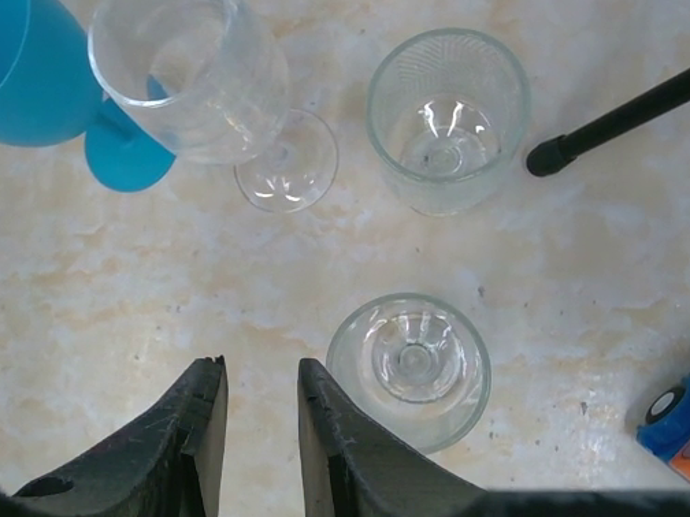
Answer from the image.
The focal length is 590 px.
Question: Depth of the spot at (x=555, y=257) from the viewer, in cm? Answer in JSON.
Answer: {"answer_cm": 35.5}

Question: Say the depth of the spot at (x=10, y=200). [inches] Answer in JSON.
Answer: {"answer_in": 16.5}

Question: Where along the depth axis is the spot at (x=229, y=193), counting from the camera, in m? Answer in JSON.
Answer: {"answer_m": 0.391}

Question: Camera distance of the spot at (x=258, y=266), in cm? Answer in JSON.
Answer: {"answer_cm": 38.3}

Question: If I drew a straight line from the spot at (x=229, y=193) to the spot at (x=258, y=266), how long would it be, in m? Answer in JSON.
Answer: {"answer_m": 0.053}

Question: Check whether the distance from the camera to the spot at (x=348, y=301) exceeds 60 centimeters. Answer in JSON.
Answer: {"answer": false}

